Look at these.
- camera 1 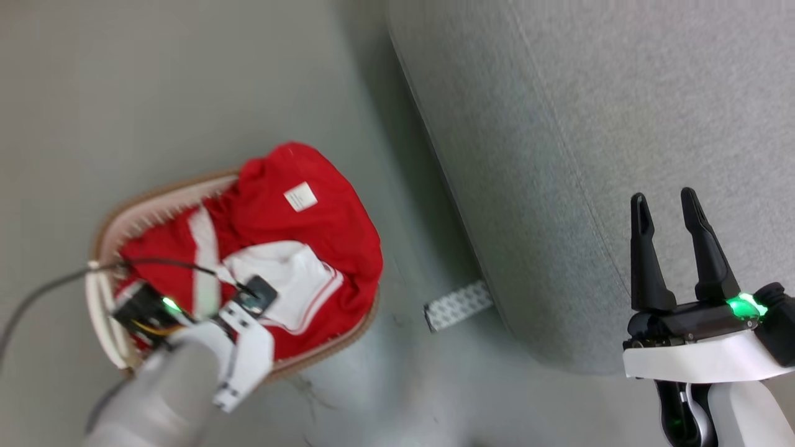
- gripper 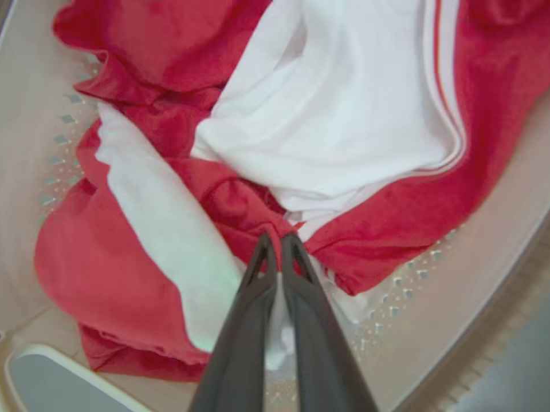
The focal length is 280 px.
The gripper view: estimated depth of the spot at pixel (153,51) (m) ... 0.143
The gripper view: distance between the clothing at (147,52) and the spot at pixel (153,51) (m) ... 0.003
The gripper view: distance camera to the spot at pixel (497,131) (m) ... 0.121
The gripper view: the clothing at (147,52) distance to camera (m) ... 0.142
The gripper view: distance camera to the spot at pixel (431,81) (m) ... 0.121
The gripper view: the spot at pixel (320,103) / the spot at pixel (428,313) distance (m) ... 0.107
